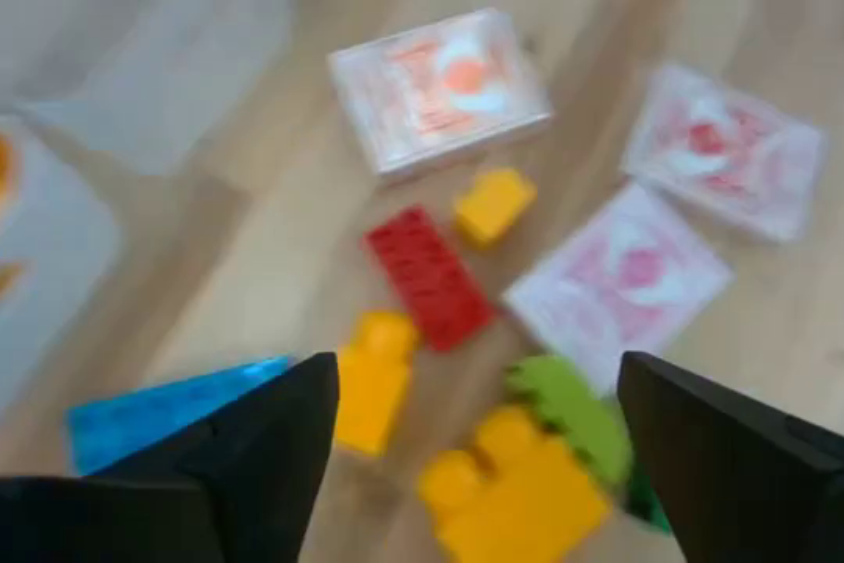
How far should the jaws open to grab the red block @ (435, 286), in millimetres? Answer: I'd estimate 31 millimetres.
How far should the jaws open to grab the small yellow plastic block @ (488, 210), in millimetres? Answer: I'd estimate 24 millimetres.
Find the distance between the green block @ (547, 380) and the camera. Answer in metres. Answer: 0.215 metres or so.
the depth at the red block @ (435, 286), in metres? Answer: 0.228 metres, roughly.
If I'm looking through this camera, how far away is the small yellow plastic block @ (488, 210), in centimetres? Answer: Somewhere near 22.3 centimetres.
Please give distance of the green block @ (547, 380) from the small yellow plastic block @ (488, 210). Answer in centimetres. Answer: It comes to 7.8 centimetres.
